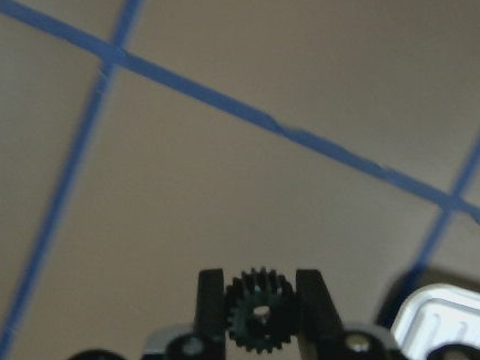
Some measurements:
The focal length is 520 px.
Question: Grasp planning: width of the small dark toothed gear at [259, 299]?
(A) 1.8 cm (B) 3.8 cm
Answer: A

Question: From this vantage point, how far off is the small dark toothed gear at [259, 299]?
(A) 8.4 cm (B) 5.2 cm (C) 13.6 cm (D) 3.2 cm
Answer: C

